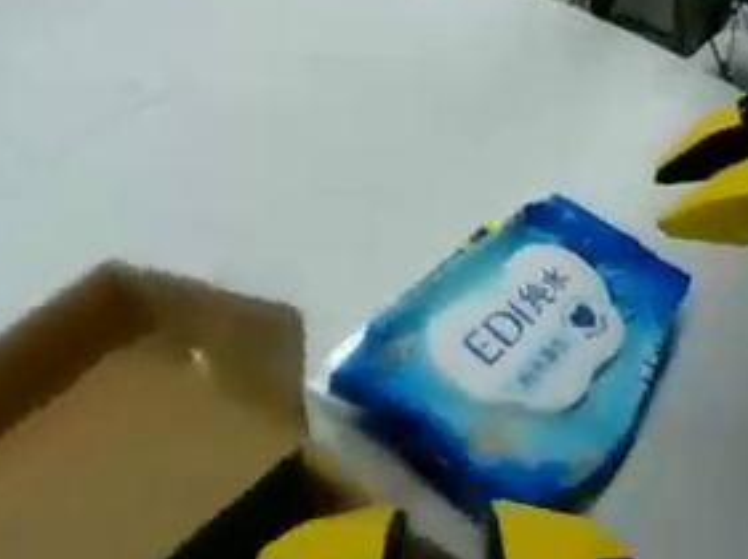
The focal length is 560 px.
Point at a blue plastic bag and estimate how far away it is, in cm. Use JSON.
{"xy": [512, 371], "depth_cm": 24.1}
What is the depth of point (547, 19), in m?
0.603
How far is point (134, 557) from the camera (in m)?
0.128
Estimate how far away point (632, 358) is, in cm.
26.3
